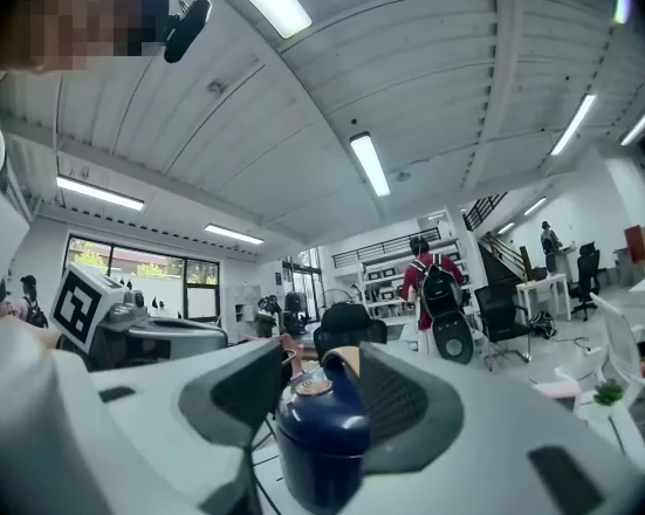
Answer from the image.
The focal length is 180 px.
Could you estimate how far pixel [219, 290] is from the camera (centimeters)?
roughly 421.0 cm
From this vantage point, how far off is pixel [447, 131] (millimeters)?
roughly 1645 mm
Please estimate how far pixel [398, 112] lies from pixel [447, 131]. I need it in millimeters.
roughly 786 mm
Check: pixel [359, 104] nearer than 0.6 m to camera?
no
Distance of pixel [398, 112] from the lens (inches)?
roughly 57.1 in
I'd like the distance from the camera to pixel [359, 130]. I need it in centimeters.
roughly 167.3 cm
